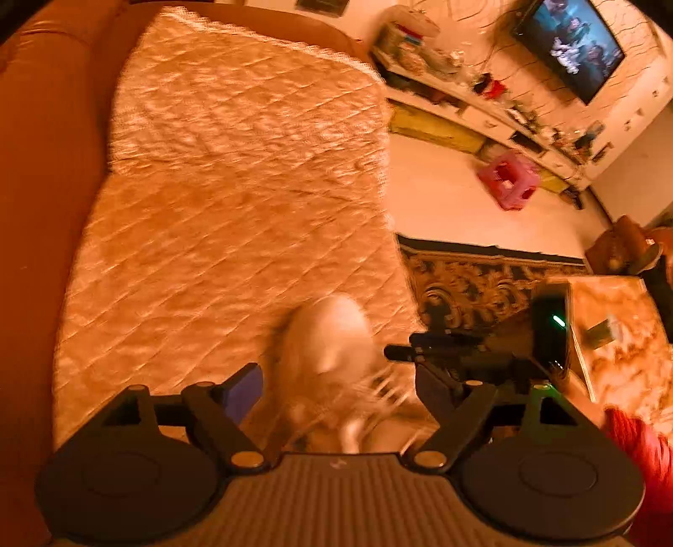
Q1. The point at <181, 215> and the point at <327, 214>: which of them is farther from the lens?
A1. the point at <327, 214>

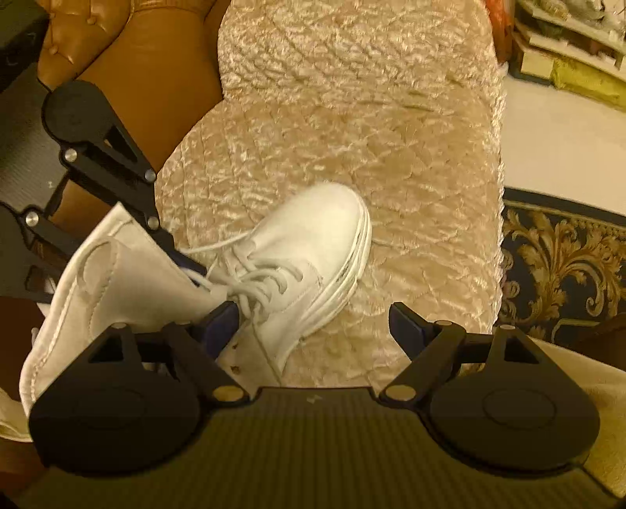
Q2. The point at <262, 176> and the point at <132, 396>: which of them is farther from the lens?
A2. the point at <262, 176>

